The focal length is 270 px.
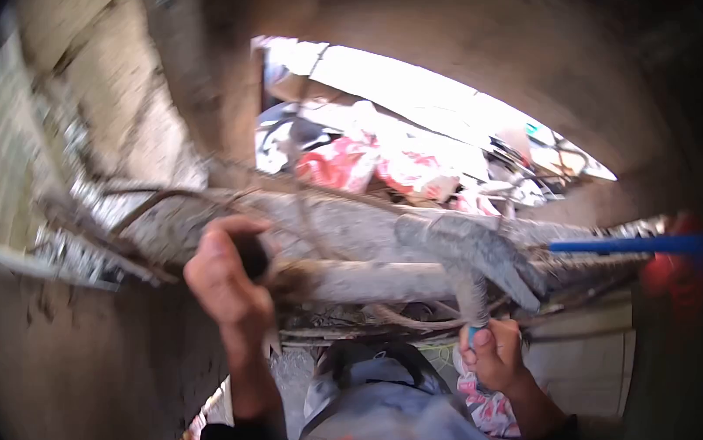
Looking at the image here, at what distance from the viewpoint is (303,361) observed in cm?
151.8

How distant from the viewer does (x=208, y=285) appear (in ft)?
0.55

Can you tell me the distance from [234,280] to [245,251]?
2.9cm

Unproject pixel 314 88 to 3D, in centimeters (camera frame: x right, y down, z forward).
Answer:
(-19.0, -68.0, 126.5)

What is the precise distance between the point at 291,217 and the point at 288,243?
0.105ft

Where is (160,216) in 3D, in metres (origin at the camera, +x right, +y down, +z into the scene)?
(-0.246, -0.006, 0.282)

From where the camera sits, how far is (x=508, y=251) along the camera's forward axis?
154 mm

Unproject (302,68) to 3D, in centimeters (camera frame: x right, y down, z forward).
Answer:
(-25.1, -77.9, 120.4)

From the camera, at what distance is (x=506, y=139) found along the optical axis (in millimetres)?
1616

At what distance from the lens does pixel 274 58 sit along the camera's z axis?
1115mm

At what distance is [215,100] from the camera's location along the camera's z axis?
0.22m

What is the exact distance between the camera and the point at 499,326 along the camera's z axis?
230 mm

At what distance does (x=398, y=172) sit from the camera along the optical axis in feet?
3.24

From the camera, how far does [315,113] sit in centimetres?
119.4

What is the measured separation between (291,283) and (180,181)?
46.5 cm
